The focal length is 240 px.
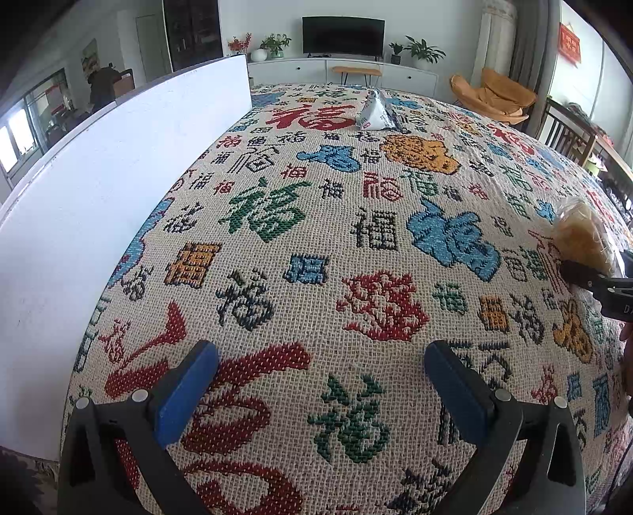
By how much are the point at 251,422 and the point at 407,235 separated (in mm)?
143

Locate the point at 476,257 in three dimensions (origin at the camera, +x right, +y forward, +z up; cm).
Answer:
(10.8, 14.4, 1.0)

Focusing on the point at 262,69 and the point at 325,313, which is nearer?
the point at 325,313

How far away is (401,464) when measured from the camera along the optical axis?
0.257ft

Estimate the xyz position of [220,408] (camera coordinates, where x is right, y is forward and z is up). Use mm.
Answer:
(-46, 93, -63)

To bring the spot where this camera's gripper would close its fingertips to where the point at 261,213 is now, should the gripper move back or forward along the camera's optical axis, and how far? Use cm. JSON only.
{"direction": "forward", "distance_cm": 3.7}

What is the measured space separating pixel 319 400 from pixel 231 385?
42 millimetres

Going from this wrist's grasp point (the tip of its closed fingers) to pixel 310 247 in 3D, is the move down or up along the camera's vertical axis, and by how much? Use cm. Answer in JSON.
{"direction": "up", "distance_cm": 5.0}

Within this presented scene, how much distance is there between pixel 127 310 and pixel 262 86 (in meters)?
0.542

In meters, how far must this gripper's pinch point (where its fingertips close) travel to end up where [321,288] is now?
0.026

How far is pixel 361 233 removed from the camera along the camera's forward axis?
156 mm

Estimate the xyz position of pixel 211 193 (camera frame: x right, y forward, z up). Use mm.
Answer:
(-92, 185, 67)

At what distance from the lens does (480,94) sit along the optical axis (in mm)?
1371

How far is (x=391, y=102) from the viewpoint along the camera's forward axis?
0.351 m

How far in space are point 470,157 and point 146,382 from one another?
0.368 m

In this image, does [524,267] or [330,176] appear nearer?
[524,267]

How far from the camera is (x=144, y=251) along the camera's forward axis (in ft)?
0.487

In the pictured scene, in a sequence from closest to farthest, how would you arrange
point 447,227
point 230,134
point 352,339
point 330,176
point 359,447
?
point 359,447 < point 352,339 < point 447,227 < point 330,176 < point 230,134

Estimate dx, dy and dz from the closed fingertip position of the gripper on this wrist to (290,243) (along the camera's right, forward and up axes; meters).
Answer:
(-0.018, 0.018, 0.053)

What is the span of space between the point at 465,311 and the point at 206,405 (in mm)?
146

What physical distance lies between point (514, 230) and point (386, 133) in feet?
0.607

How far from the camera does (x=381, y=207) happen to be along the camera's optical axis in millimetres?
171

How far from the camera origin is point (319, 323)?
12.0 cm

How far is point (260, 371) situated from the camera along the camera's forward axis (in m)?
0.105

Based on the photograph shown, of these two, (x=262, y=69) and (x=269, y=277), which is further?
(x=262, y=69)

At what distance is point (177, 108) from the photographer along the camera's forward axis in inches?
6.35

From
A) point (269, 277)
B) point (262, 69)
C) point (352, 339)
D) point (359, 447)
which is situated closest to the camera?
point (359, 447)
